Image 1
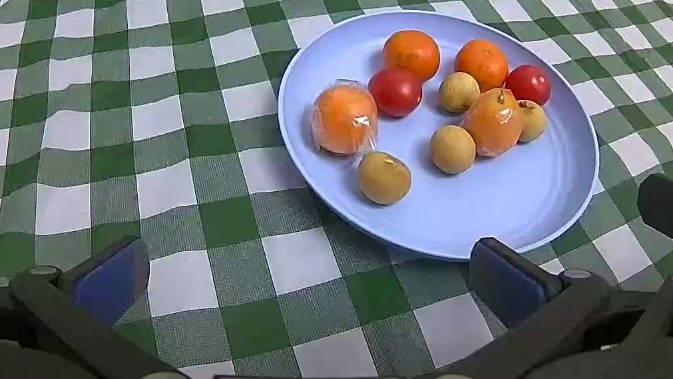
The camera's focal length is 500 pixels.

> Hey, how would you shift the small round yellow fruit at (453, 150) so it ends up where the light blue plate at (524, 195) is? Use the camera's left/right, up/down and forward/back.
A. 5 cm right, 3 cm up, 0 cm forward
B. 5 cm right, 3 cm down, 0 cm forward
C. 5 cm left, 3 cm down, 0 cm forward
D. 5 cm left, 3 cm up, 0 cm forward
B
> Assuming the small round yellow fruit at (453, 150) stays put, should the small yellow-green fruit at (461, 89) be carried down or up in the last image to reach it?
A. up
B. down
B
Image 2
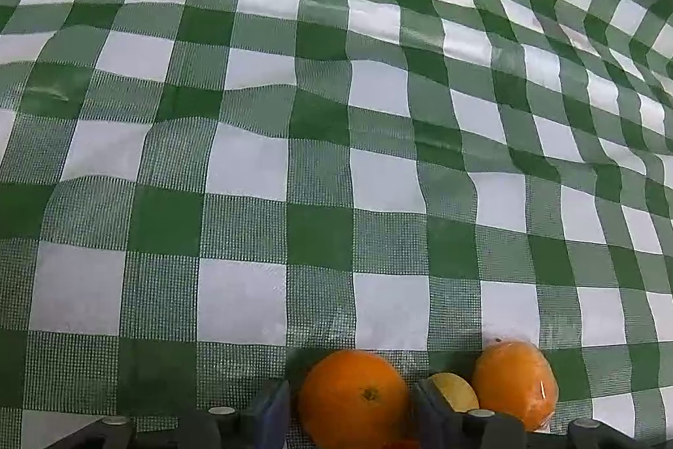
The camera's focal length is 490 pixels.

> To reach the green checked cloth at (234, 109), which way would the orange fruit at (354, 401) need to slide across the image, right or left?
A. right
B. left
B
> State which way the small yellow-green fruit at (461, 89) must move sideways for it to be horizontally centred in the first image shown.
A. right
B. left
B
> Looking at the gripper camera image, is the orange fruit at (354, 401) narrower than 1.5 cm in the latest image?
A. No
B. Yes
A
